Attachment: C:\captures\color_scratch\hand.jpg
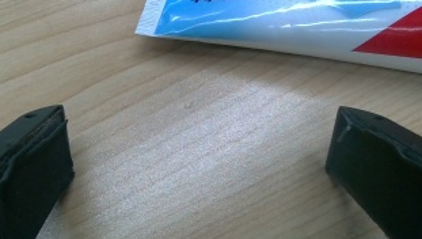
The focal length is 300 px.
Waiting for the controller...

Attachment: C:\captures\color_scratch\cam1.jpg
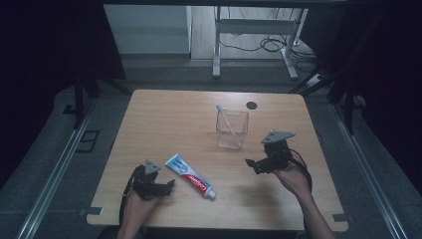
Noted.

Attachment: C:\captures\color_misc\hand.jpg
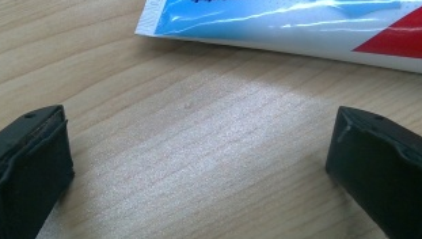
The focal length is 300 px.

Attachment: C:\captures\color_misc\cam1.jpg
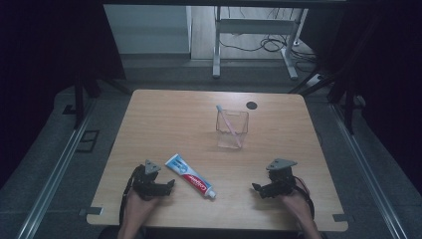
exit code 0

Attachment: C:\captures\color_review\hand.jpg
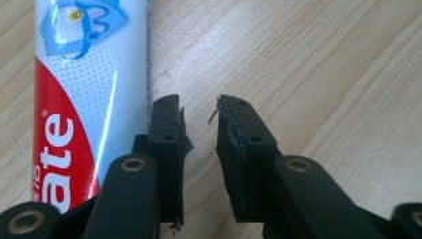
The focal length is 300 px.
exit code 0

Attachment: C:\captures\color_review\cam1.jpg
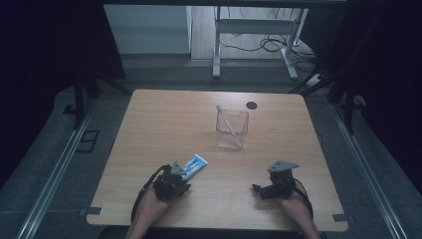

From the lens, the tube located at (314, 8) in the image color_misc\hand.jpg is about 106 mm away.
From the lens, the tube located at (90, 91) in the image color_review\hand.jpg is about 99 mm away.
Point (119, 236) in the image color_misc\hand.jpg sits 89 mm from the camera.
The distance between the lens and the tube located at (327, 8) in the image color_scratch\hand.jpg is 106 mm.
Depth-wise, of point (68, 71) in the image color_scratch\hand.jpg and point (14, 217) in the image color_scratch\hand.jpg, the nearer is point (14, 217) in the image color_scratch\hand.jpg.
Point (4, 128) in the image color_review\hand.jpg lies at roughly 111 mm from the camera.
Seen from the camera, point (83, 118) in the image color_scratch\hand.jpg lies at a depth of 104 mm.
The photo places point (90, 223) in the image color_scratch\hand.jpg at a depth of 90 mm.
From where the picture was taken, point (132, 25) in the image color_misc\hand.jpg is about 124 mm away.
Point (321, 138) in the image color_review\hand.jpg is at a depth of 132 mm.
